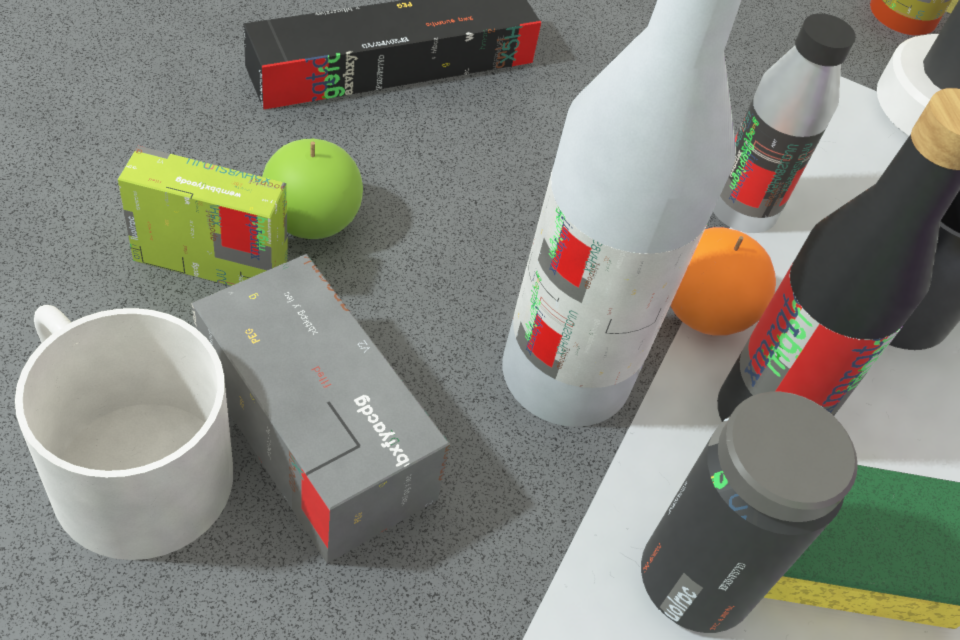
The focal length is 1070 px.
depth at the box at (202,217) = 578mm
the surface at (273,470) vs the surface at (724,471) farther = The surface at (273,470)
the surface at (562,593)/the surface at (951,222) farther from lens = The surface at (951,222)
the surface at (403,435) vs the surface at (100,153) nearer = The surface at (403,435)
the bottle at (856,275) distance from lens = 485mm
